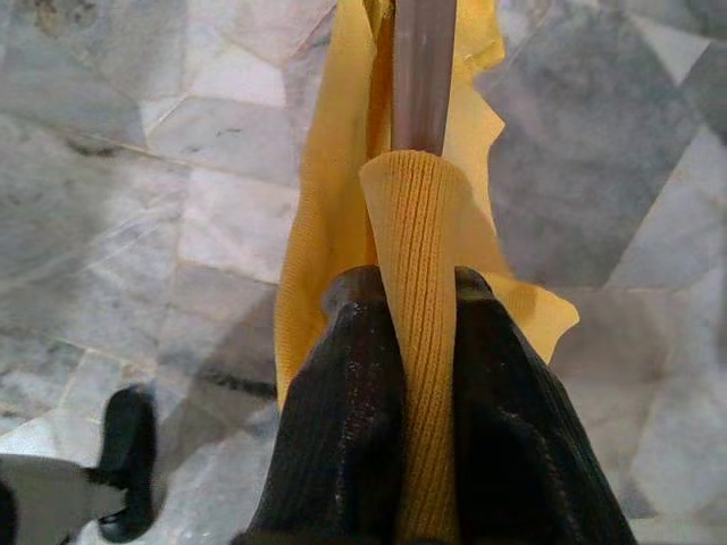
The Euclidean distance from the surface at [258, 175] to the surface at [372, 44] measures 62.4 centimeters.
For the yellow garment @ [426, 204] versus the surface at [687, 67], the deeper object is the surface at [687, 67].
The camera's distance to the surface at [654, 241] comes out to 70.9 centimeters.
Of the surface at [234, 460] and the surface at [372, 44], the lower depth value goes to the surface at [372, 44].
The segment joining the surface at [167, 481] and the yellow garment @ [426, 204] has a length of 69.3 centimeters.
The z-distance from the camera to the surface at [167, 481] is 62.6 centimeters.
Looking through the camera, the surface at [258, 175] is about 71.6 centimeters away.
